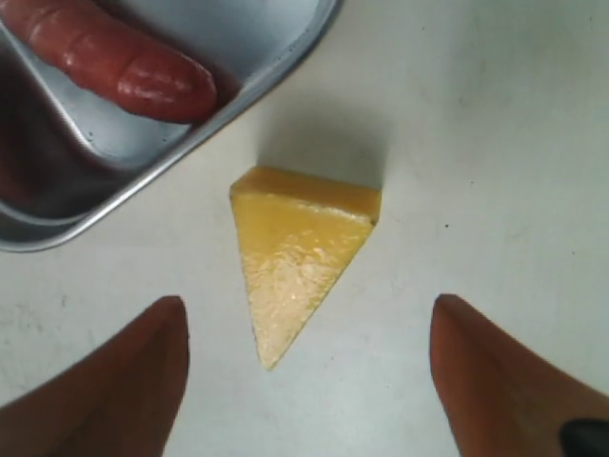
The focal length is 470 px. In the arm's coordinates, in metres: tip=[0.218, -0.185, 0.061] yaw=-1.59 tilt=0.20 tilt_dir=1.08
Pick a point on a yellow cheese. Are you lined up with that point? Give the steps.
Yellow cheese: pixel (300, 248)
Spot straight below the gripper: (326, 279)
Gap right in the picture ≈ -0.009 m
Gap up in the picture ≈ 0.010 m
Picture right, in the arm's axes = (cos(yaw), sin(yaw)) = (cos(-1.59), sin(-1.59)) = (-0.019, -1.000)
Picture up, in the arm's axes = (-sin(yaw), cos(yaw)) = (1.000, -0.019)
Move = gap right × picture right + gap up × picture up = -0.009 × (-0.019, -1.000) + 0.010 × (1.000, -0.019) = (0.010, 0.009) m
New position = tip + move = (0.218, -0.185) + (0.010, 0.009) = (0.228, -0.176) m
Length of the move = √(0.010² + 0.009²) = 0.013 m
Lined up (within 0.02 m)? 0.013 < 0.02, so yes
